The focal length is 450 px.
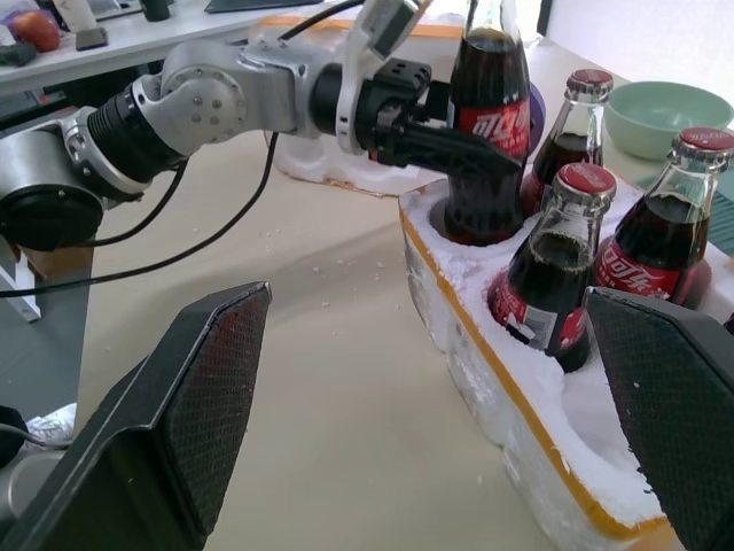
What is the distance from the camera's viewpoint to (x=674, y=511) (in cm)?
7.1

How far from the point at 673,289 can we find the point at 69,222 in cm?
39.0

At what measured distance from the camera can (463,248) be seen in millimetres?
314

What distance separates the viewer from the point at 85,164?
304mm

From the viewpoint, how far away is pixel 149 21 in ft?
3.976

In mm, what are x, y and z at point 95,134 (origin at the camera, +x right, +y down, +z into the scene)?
(-178, -94, 300)

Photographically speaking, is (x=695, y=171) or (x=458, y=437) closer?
(x=695, y=171)

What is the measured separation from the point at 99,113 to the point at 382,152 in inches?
7.62

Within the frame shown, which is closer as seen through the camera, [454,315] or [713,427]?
[713,427]

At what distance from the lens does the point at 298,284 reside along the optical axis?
43.2 centimetres

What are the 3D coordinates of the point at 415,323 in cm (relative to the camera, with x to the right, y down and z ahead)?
(4.7, 4.1, 39.0)

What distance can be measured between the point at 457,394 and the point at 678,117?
502 mm

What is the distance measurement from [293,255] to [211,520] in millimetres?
400

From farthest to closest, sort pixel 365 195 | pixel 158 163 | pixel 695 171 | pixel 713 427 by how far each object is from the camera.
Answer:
pixel 365 195 → pixel 158 163 → pixel 695 171 → pixel 713 427

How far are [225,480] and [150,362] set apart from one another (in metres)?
0.024

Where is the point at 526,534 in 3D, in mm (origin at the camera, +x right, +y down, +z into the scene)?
(99, 156, 269)

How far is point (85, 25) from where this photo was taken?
1126 mm

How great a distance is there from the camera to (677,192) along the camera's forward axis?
0.792 feet

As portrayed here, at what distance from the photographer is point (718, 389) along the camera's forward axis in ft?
0.205

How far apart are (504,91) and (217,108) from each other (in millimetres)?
178

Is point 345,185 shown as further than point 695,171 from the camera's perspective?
Yes

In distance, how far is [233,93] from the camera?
28.8cm

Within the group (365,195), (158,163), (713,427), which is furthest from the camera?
(365,195)
